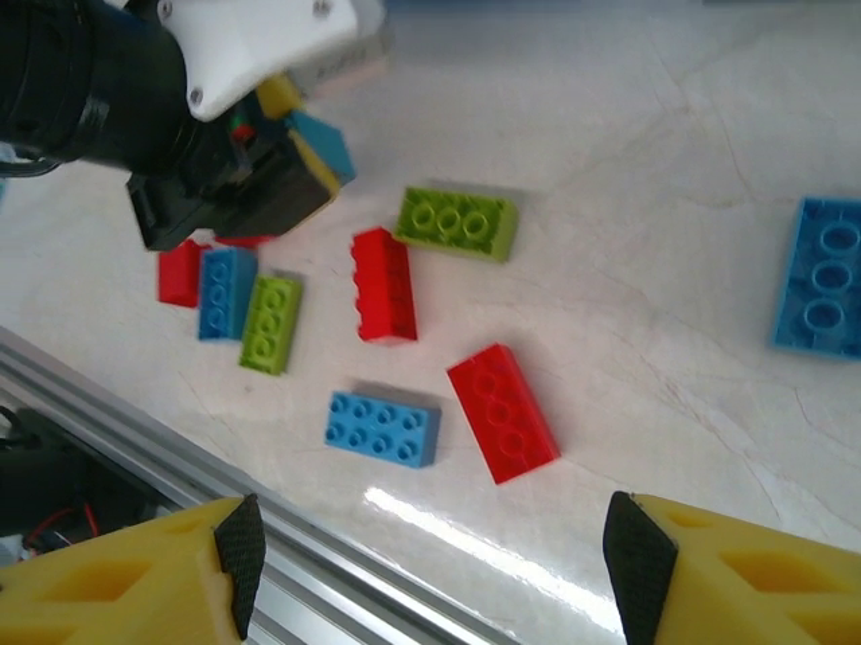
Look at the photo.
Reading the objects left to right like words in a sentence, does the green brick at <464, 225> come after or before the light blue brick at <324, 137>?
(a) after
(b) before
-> (a)
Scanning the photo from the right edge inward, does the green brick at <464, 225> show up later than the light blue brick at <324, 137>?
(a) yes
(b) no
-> (b)
